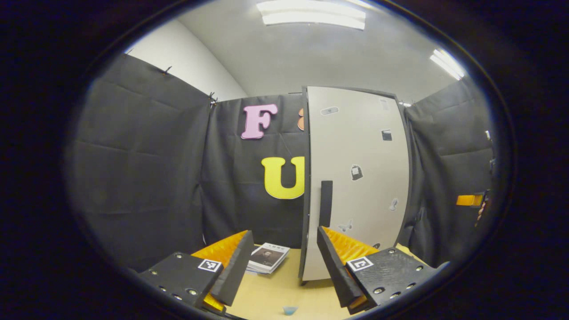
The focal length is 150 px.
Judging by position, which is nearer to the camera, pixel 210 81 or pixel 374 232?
pixel 374 232

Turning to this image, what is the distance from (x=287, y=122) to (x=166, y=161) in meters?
1.008

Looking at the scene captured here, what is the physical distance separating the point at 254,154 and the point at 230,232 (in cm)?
73.4

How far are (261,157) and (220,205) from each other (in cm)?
53.7

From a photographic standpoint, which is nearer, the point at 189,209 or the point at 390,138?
the point at 390,138

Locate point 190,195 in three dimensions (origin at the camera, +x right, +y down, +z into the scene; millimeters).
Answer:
(-753, 302, 961)

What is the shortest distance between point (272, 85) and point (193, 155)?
2143 mm

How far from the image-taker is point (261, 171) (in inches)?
40.25

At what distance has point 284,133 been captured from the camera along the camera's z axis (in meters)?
1.064

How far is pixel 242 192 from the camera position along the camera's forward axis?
1003mm

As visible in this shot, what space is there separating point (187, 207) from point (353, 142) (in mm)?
1199

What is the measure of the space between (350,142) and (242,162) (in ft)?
2.762

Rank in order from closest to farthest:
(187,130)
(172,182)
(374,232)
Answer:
1. (374,232)
2. (172,182)
3. (187,130)

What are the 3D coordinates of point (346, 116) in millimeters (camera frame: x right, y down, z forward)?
(199, -164, 393)

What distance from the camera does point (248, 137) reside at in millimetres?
1095

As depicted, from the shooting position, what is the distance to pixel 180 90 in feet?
2.906

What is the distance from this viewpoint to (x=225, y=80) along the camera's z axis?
176.3cm

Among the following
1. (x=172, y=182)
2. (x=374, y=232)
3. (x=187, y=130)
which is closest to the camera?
(x=374, y=232)

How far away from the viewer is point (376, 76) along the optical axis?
158.0 centimetres

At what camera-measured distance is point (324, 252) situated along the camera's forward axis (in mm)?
102

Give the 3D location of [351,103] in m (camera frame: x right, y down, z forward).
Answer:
(0.230, -0.225, 0.396)

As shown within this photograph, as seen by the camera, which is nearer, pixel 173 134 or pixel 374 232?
pixel 374 232

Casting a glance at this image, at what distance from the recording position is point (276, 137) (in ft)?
3.504
